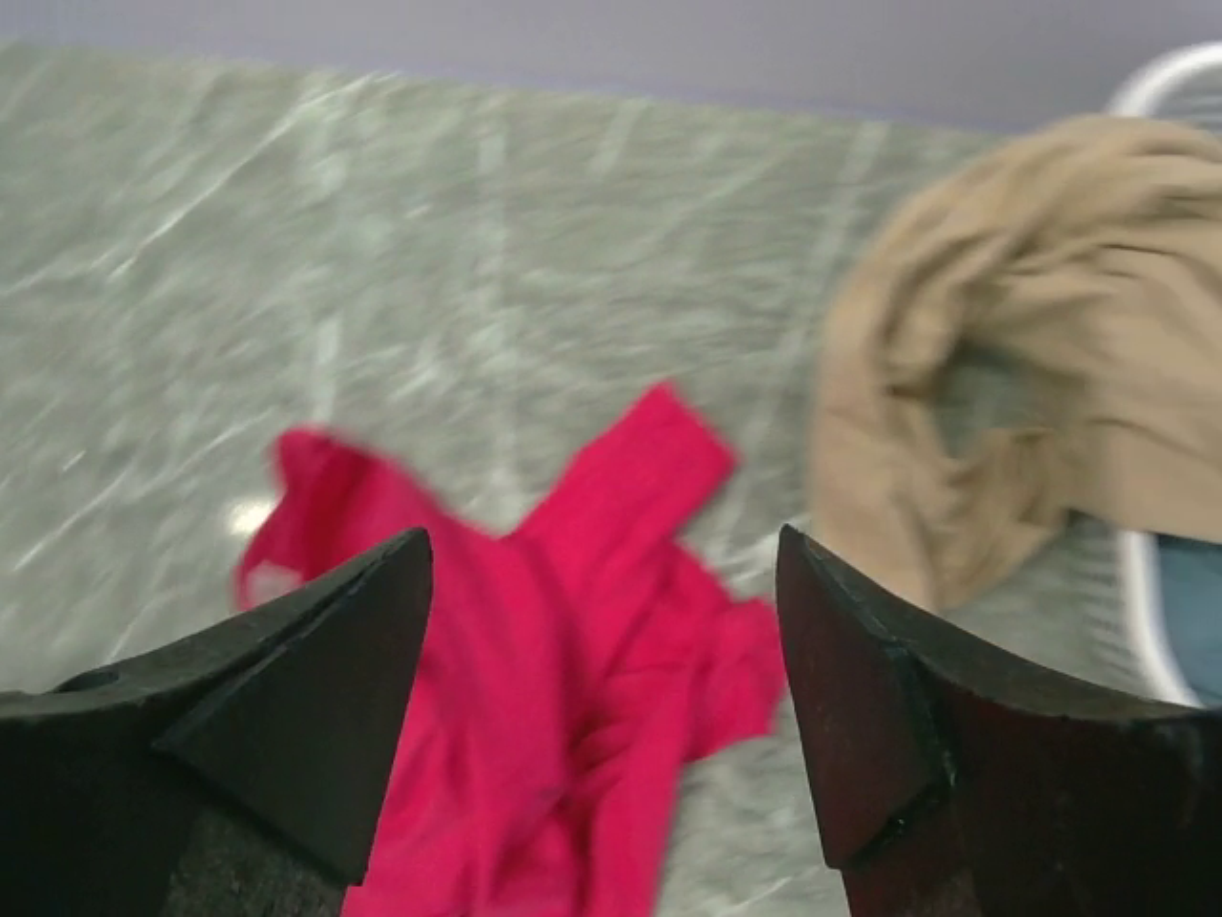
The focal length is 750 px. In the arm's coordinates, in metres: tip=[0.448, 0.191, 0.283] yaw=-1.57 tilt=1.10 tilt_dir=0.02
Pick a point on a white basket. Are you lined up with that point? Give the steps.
White basket: at (1177, 86)
Going straight down, the gripper lands at: (641, 598)
Offset right in the image ~ 0.271 m
Offset up in the image ~ 0.248 m
Image right, in the arm's axes = (cos(yaw), sin(yaw)) = (cos(-1.57), sin(-1.57)) = (0.001, -1.000)
Image up, in the arm's axes = (-sin(yaw), cos(yaw)) = (1.000, 0.001)
Move = offset right * image right + offset up * image up = 0.271 * (0.001, -1.000) + 0.248 * (1.000, 0.001) = (0.248, -0.271) m
Goal = tip + move = (0.448, 0.191) + (0.248, -0.271) = (0.696, -0.080) m
Distance to move = sqrt(0.248**2 + (-0.271)**2) = 0.367 m
Lined up (within 0.02 m)? 0.367 >= 0.02, so no
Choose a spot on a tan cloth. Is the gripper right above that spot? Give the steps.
Tan cloth: at (1066, 256)
Going straight down, the gripper lands at: (641, 598)
Offset right in the image ~ 0.194 m
Offset up in the image ~ 0.146 m
Image right, in the arm's axes = (cos(yaw), sin(yaw)) = (cos(-1.57), sin(-1.57)) = (0.001, -1.000)
Image up, in the arm's axes = (-sin(yaw), cos(yaw)) = (1.000, 0.001)
Move = offset right * image right + offset up * image up = 0.194 * (0.001, -1.000) + 0.146 * (1.000, 0.001) = (0.146, -0.194) m
Goal = tip + move = (0.448, 0.191) + (0.146, -0.194) = (0.594, -0.003) m
Distance to move = sqrt(0.146**2 + (-0.194)**2) = 0.243 m
Lined up (within 0.02 m)? 0.243 >= 0.02, so no
